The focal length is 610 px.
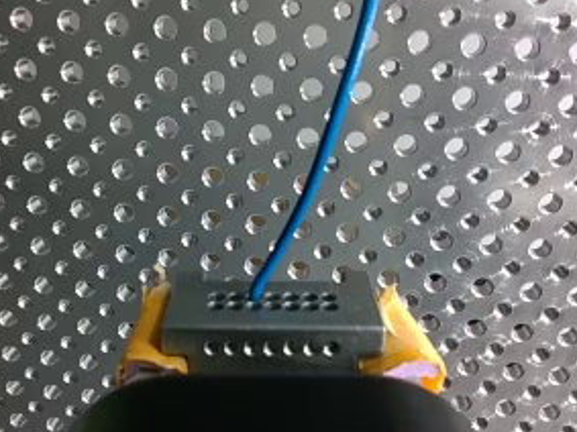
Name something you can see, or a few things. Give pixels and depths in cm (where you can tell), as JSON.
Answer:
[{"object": "blue cable", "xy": [321, 162]}, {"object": "grey connector", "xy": [272, 314], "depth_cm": 11.4}]

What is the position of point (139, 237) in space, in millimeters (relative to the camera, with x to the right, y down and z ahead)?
(-68, 10, 276)

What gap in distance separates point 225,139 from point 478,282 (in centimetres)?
12.7

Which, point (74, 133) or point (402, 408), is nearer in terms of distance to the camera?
point (402, 408)

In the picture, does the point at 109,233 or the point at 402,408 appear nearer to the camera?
the point at 402,408

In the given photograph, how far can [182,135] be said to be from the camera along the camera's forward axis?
10.19 inches

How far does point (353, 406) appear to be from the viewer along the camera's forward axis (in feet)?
0.249

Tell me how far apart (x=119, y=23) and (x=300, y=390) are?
20.8 cm

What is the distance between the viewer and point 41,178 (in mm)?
270

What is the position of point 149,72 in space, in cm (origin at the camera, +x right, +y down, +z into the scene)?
(-5.7, -5.9, 25.1)

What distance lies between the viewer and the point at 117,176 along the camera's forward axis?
26.7cm

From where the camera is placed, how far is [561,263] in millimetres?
266

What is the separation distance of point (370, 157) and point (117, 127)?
10.8 cm

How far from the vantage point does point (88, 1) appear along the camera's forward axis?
24.4 centimetres

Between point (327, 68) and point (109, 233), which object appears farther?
point (109, 233)

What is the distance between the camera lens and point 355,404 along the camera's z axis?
0.250 feet

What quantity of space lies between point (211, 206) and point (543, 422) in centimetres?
18.5

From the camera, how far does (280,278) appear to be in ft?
0.911
